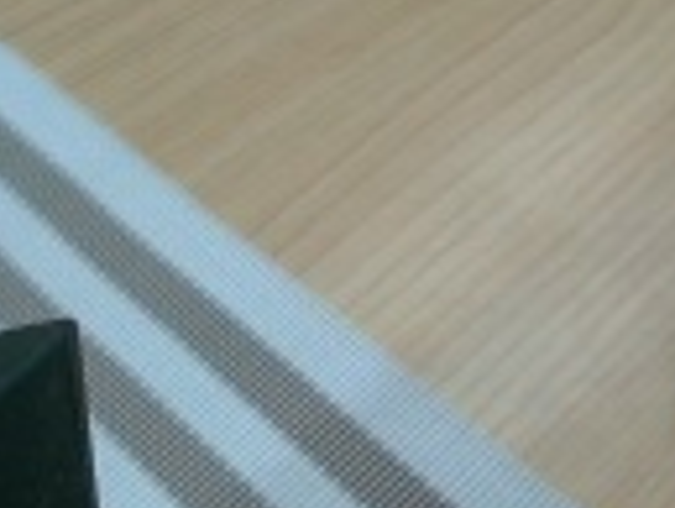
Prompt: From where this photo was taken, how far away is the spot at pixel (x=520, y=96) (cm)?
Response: Around 27.1 cm.

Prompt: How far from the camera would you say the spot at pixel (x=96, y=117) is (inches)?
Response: Around 11.1 in.

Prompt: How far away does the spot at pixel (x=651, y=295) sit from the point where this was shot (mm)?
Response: Around 230 mm.

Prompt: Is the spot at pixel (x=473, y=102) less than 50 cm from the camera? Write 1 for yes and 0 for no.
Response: 1

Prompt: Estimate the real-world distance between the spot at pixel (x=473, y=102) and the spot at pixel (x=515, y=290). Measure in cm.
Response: Around 5.7 cm.

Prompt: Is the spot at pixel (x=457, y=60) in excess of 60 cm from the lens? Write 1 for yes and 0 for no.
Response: 0

